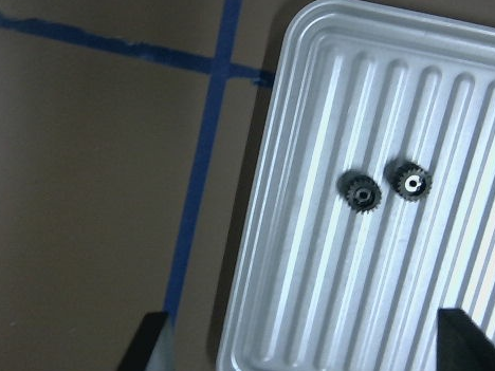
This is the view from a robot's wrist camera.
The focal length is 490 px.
Of two statements, 'the small dark bearing gear at <361, 191> is left of the centre' and 'the small dark bearing gear at <361, 191> is right of the centre', which is true, the first or the second? -> the second
Suppose the picture were reflected as in a mirror. Where would the small black bearing gear at <413, 183> sit relative to the gripper, left or right? -> left
